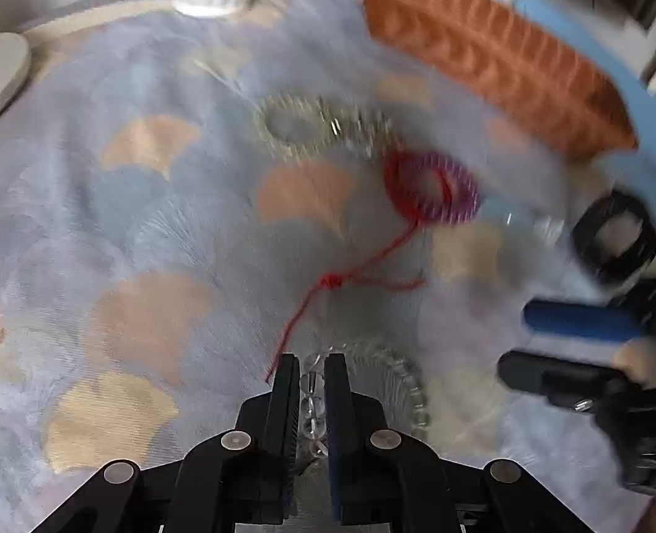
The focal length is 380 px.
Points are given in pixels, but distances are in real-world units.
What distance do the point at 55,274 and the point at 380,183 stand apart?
0.579 ft

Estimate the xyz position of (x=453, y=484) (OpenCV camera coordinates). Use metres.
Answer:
(0.027, 0.047, 0.069)

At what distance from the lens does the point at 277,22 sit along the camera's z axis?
0.289 m

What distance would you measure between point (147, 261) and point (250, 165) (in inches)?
3.03

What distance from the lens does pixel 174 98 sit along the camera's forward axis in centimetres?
21.2

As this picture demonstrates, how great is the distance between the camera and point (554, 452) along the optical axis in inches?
6.08

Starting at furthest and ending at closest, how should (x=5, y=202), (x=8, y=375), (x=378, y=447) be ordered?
(x=5, y=202) > (x=8, y=375) > (x=378, y=447)

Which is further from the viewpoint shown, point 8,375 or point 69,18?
point 69,18

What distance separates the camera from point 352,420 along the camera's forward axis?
0.287ft

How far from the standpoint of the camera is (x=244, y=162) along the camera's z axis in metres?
0.198

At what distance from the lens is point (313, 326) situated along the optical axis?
161 mm

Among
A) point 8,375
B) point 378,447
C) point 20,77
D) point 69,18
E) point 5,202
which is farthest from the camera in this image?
point 69,18

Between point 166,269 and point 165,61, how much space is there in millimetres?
173

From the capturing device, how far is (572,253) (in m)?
0.229

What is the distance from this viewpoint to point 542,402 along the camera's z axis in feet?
0.550

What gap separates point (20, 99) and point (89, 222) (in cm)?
14.1

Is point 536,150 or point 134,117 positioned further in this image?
point 536,150

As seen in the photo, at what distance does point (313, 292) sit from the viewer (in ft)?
0.554

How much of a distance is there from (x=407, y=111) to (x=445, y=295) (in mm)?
148

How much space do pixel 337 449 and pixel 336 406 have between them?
1.6cm

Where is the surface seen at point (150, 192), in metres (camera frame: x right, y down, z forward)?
(-0.089, -0.037, 0.174)

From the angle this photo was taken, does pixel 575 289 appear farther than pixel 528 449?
Yes

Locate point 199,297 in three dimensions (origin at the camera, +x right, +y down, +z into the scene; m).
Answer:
(-0.054, 0.013, 0.155)
